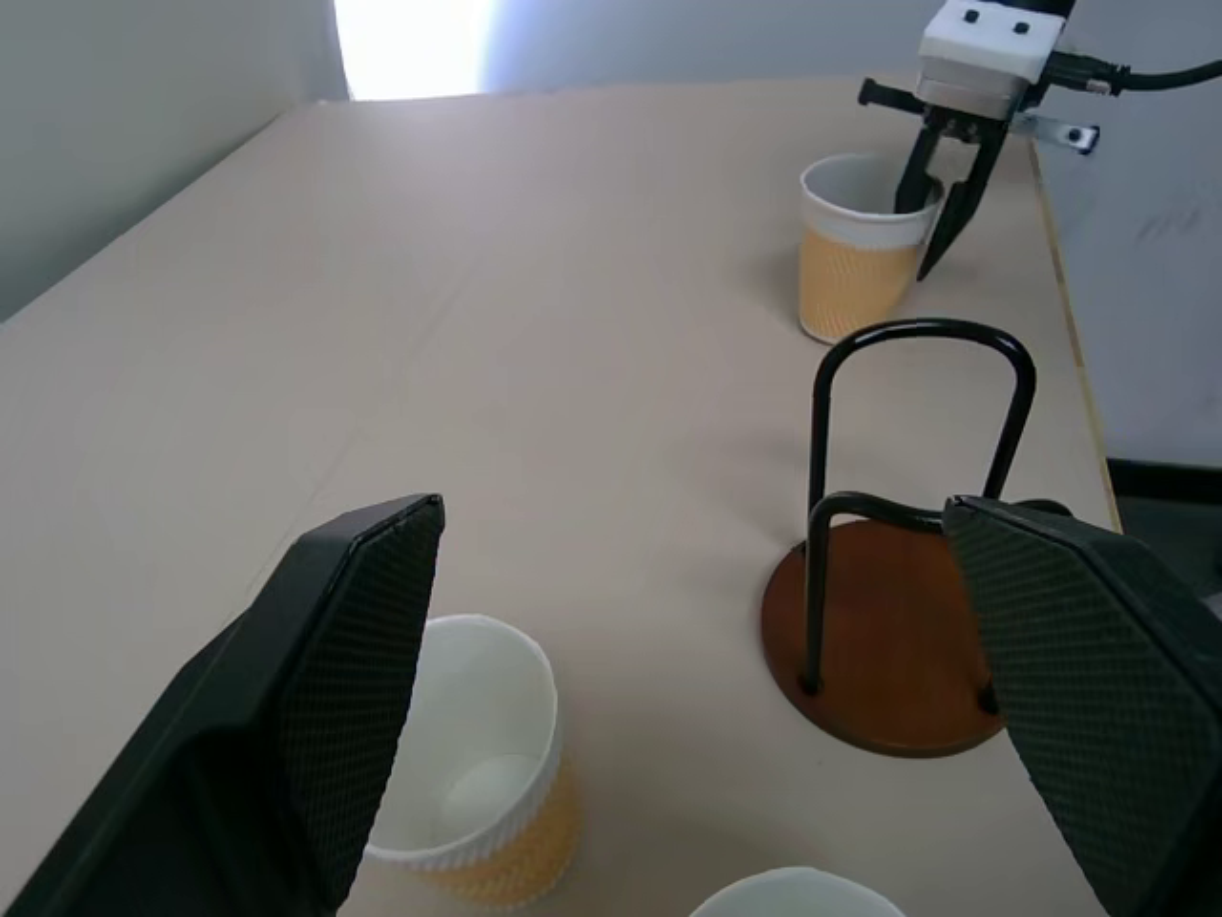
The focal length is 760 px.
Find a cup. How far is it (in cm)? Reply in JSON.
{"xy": [863, 249], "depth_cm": 38.9}
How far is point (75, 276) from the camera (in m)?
0.671
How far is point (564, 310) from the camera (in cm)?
50.4
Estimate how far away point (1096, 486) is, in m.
0.342
